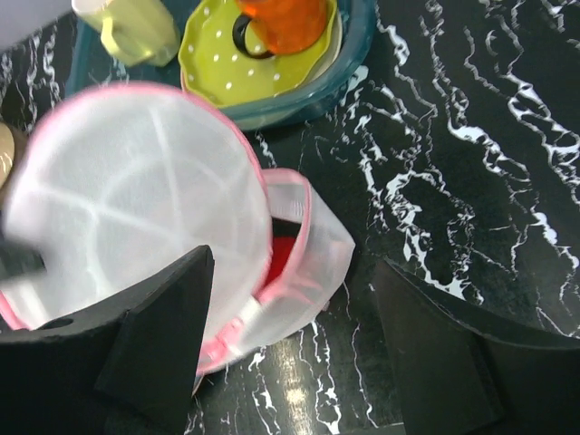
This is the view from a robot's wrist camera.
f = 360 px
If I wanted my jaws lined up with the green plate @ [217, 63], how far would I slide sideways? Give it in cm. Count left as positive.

8.9

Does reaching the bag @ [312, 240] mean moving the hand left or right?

right

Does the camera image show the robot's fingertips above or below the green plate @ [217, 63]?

below

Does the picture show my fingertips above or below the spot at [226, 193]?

below

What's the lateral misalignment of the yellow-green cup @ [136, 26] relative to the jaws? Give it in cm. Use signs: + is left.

18.3

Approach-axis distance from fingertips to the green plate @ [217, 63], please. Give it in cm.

34.2

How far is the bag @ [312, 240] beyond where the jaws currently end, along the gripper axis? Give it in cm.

8.3

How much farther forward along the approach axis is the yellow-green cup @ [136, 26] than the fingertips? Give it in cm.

36.3

